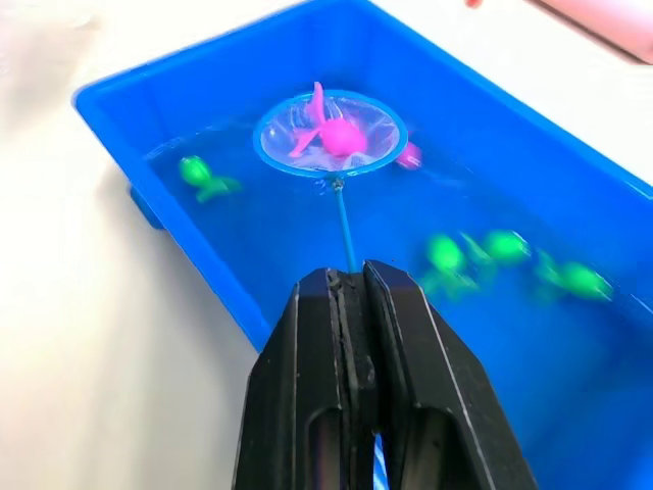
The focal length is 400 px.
What's the straight distance from the pink fish near (338,135) over to the spot at pixel (440,74) in centimeters?
roughly 9.4 centimetres

What's the straight distance from the spot at pixel (628,206) over to the spot at pixel (542,121) in centimeters?
roughly 6.3 centimetres

What's the straight distance from the spot at pixel (289,38) over to the spot at pixel (339,38) in centimeters?
roughly 4.0 centimetres

